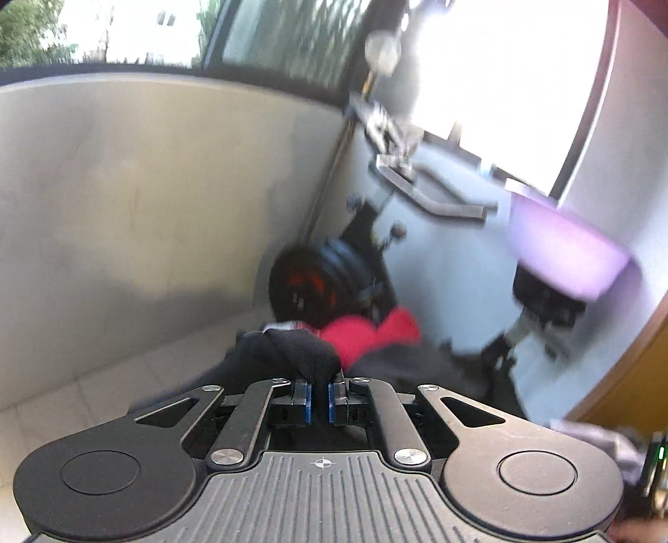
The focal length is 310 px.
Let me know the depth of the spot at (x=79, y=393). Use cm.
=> 84.7 cm
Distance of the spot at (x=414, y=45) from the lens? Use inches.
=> 36.0 in
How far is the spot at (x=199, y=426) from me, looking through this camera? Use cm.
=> 7.3 cm
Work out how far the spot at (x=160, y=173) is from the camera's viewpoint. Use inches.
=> 29.5 in
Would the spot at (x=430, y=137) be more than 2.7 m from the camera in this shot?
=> No
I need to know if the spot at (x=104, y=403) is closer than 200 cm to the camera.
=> Yes
